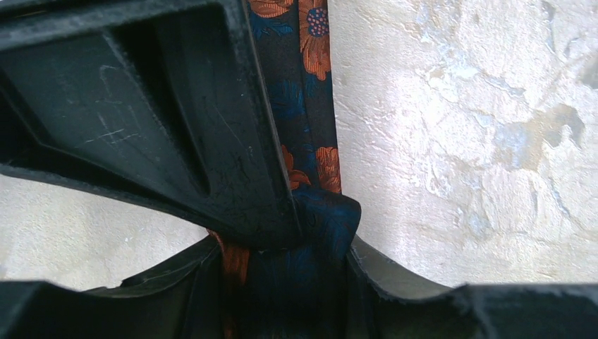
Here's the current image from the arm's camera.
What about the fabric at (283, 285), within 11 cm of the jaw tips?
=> yes
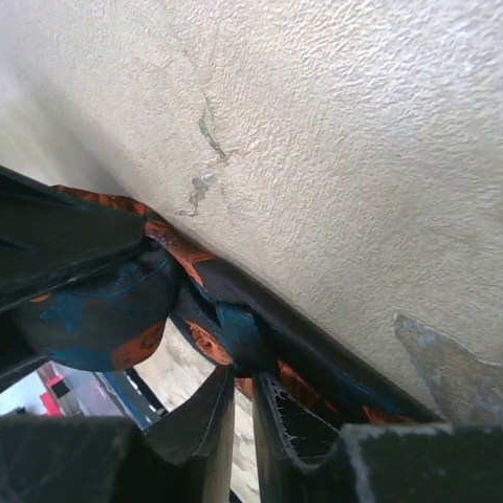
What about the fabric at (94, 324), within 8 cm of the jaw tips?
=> yes
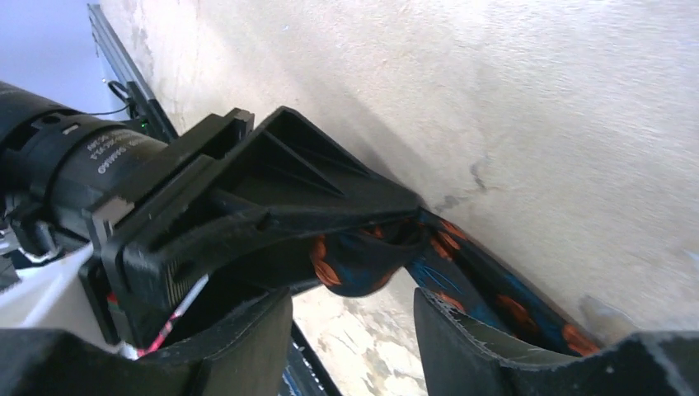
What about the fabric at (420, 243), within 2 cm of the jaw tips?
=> no
